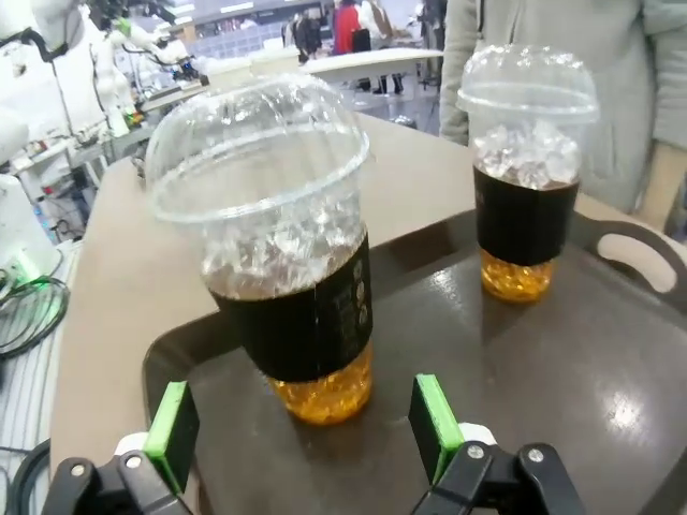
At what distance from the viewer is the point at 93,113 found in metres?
2.15

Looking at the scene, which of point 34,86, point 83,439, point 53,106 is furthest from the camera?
point 53,106

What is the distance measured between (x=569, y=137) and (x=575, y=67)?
4.5 cm

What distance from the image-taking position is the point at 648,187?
18.72 inches

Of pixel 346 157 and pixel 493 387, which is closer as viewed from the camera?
pixel 346 157

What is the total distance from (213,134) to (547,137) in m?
0.17

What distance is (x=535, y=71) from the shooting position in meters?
0.18

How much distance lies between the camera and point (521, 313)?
10.41 inches

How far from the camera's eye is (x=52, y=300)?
63.8 centimetres

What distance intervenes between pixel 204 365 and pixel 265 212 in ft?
0.61

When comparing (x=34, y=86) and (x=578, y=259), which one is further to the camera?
(x=34, y=86)

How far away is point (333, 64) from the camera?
1999 mm

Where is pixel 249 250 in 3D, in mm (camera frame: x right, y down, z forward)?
(-33, -6, 134)

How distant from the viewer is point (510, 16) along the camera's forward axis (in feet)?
1.57

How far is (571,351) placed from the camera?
0.23m

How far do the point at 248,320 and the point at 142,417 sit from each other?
0.507ft

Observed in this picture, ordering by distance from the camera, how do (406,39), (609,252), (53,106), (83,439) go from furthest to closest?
(406,39)
(53,106)
(609,252)
(83,439)

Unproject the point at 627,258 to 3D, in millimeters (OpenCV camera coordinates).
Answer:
(255, -8, 285)

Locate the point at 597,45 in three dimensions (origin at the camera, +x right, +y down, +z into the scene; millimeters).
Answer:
(360, -315, 404)

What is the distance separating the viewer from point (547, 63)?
176 millimetres

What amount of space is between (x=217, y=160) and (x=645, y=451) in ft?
0.85

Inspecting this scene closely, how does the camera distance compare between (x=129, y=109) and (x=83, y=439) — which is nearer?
(x=83, y=439)

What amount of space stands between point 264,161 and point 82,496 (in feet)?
0.39
